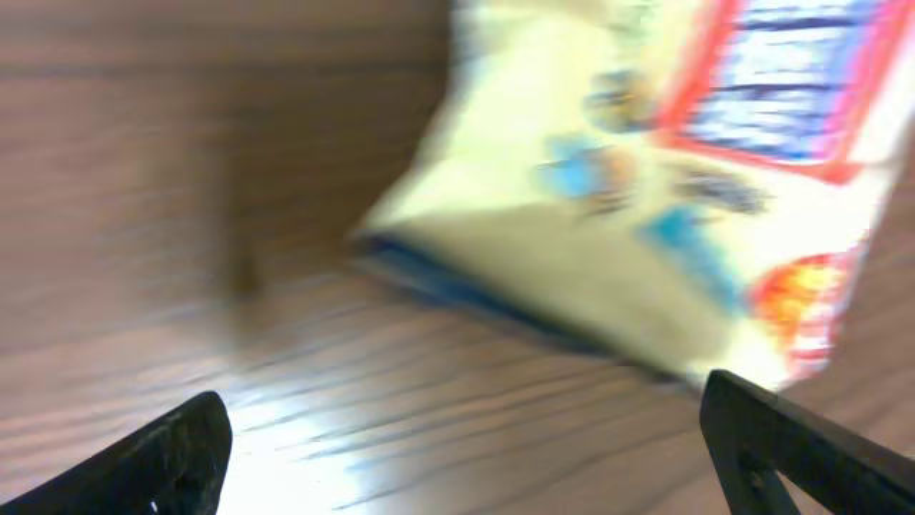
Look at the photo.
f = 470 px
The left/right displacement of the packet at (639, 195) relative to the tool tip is 2.2 inches to the right.
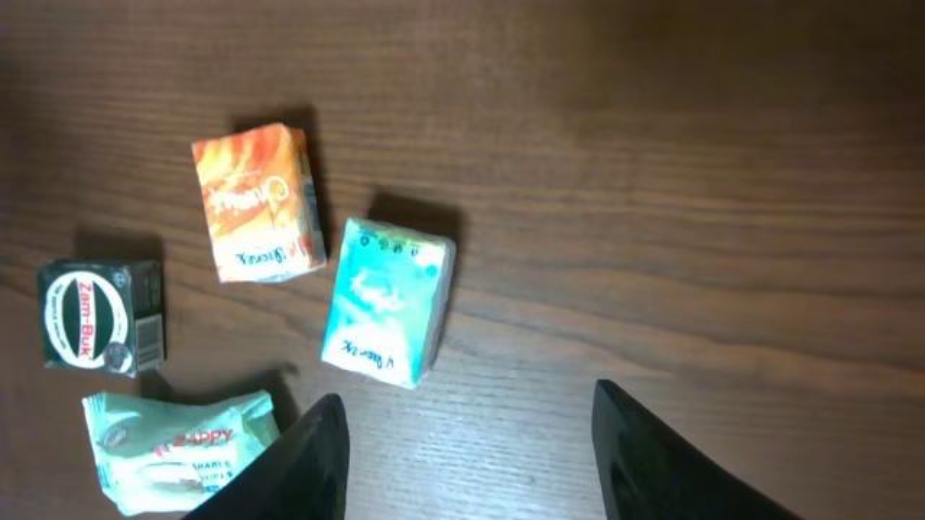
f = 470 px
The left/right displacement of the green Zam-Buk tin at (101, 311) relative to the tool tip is 7.9 inches to the left.
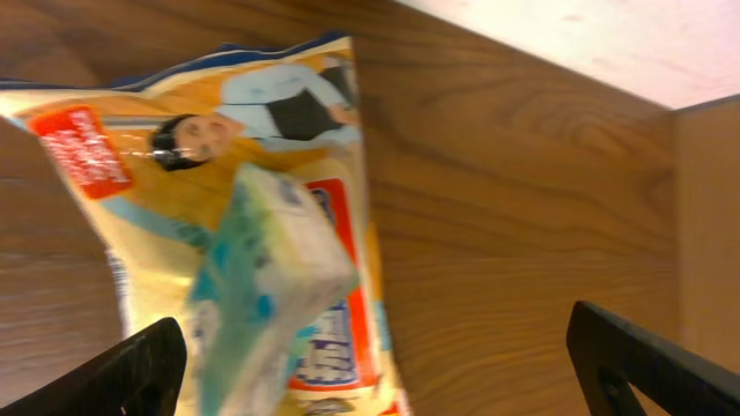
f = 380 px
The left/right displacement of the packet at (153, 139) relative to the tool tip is 2.6 inches to the left.
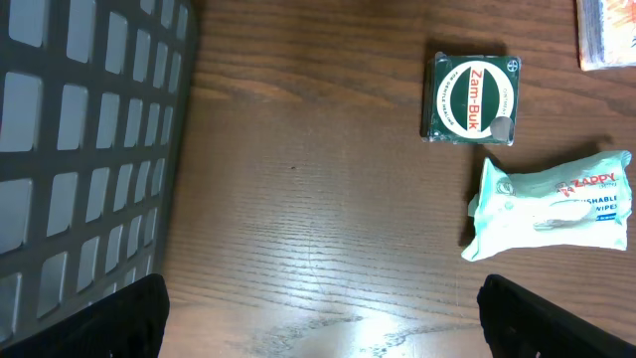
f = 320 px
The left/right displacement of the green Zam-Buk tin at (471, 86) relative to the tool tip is 4.3 inches to the right.
